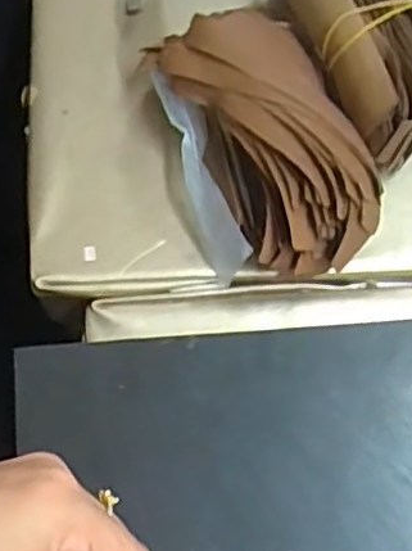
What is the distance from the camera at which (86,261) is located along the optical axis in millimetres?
375

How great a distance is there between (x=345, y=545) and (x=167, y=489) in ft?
0.25

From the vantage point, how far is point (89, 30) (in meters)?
0.43

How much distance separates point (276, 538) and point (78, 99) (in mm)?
249

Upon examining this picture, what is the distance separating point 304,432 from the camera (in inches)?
12.78

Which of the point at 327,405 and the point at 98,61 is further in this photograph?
the point at 98,61

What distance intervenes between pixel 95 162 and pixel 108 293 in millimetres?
73

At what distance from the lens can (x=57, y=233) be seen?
1.247ft

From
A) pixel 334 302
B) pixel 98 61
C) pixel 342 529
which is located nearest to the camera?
pixel 342 529

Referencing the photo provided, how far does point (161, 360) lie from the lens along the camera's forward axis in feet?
1.10

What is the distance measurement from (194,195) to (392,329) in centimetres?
11.3

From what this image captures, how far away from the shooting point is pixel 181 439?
32.3 cm

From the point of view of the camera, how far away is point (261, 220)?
13.76 inches

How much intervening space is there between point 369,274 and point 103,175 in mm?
144

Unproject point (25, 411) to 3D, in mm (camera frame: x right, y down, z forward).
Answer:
(-79, 59, 326)

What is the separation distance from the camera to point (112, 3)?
0.44 m

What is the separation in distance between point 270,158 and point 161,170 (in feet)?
0.24

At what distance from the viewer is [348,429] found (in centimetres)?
32.6

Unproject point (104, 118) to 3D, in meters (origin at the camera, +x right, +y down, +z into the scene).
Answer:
(-0.054, -0.082, 0.412)

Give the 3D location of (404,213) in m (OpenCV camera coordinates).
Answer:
(0.100, -0.030, 0.389)

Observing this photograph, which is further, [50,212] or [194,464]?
[50,212]

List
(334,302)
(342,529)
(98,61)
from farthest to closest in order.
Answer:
(98,61) → (334,302) → (342,529)

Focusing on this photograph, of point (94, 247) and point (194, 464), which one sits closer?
point (194, 464)
